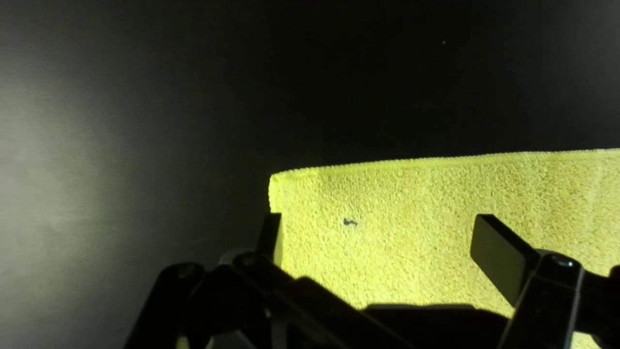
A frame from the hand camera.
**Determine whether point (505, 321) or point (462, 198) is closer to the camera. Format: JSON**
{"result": "point (505, 321)"}

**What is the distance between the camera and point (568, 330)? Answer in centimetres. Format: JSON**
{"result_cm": 8.0}

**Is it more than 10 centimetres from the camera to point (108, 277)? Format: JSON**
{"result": true}

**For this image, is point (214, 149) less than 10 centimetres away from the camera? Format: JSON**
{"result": false}

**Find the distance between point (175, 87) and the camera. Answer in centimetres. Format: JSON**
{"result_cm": 18.7}

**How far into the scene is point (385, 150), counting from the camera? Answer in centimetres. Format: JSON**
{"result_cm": 21.1}

